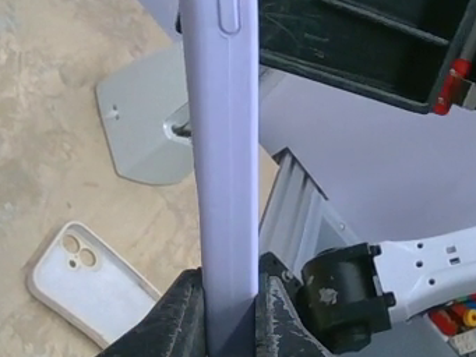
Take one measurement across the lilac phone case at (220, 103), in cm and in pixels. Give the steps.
True span ≈ 1.2 cm
Edges: (190, 107), (258, 100)
Apparent span = √((258 − 190)² + (107 − 100)²) = 68 px
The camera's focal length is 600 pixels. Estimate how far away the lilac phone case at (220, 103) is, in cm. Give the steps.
Depth = focal length × true span ÷ apparent span = 600 × 1.2 ÷ 68 = 10.6 cm
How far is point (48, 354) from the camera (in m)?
0.422
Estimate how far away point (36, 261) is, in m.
0.446
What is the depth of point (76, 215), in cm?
49.9
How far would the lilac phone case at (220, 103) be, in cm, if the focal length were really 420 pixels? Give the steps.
Depth = focal length × true span ÷ apparent span = 420 × 1.2 ÷ 68 = 7.4 cm
